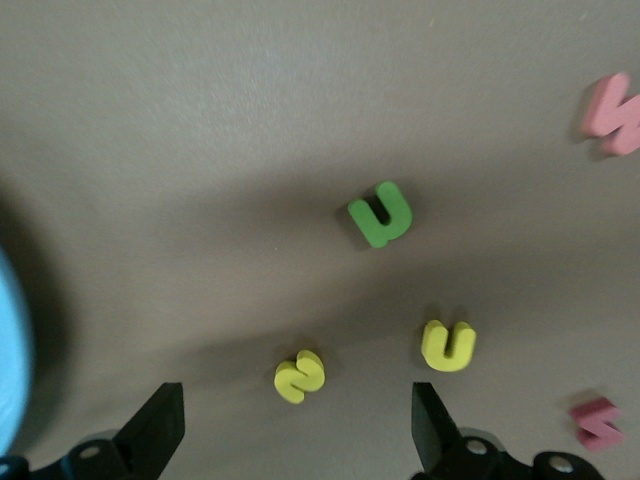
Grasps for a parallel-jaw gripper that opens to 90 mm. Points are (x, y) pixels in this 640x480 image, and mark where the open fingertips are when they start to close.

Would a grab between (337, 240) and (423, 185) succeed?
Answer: Yes

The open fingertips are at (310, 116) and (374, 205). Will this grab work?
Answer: No

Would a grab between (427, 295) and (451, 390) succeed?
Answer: Yes

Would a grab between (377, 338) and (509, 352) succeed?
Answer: Yes

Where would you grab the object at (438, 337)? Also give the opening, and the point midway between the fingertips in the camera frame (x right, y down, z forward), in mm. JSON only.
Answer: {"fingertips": [[400, 340], [488, 348]], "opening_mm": 46, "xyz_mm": [61, 50, 192]}

